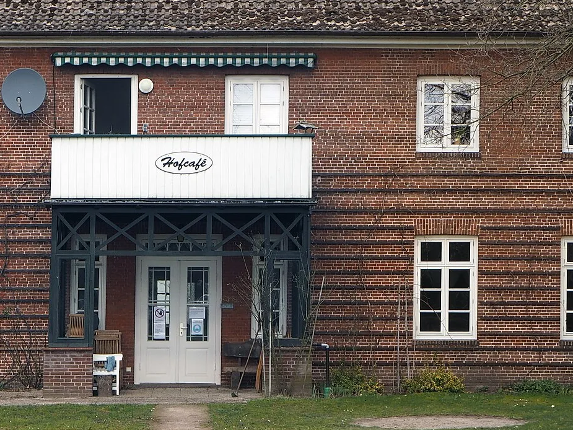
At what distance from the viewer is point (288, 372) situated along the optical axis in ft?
70.1

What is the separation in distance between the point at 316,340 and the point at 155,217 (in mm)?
3231

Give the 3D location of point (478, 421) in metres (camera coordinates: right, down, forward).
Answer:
(2.45, 2.64, 18.17)

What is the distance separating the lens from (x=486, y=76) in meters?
22.4

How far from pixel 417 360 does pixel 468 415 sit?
368 centimetres

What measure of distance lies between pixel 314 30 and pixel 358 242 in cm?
349

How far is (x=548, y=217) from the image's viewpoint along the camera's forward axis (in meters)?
22.7

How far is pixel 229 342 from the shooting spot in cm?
2271

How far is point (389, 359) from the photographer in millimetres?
22560

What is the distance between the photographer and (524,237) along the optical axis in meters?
22.7

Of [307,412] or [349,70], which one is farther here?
[349,70]

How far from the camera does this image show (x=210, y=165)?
21.2 m

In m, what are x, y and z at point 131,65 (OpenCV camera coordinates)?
(-2.48, -2.38, 21.91)

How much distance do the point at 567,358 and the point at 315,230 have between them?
4503mm

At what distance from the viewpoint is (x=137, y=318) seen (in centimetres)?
2279

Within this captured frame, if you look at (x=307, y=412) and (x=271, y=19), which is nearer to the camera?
(x=307, y=412)

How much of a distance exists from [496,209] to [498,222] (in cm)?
20

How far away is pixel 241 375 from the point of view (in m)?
22.1

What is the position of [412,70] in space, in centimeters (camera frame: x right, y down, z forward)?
(202, -232, 2245)

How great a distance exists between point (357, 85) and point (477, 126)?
2.06 metres
